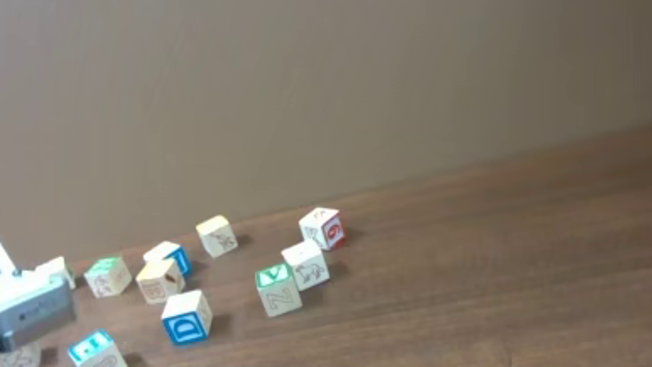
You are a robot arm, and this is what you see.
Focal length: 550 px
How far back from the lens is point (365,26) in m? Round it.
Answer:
0.57
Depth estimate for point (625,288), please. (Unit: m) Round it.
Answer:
0.37
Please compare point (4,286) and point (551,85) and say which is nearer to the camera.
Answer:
point (4,286)
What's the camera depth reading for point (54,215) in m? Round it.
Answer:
0.66
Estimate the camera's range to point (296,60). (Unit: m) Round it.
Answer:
0.58
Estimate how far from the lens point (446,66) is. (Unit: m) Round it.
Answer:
0.58
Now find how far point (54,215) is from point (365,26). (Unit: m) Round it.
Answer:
0.43
